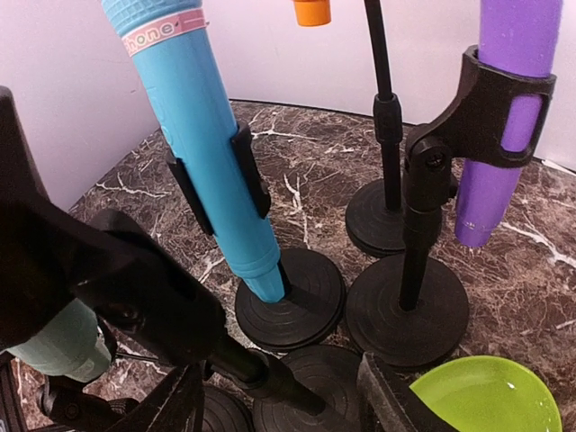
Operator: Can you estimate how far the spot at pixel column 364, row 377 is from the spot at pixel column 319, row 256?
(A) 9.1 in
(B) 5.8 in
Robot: A
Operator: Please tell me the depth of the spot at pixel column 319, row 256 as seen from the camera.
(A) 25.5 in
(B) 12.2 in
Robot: B
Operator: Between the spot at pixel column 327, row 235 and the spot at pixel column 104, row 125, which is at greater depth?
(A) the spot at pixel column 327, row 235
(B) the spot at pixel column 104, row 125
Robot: B
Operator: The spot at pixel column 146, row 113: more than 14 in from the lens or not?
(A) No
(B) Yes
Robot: B
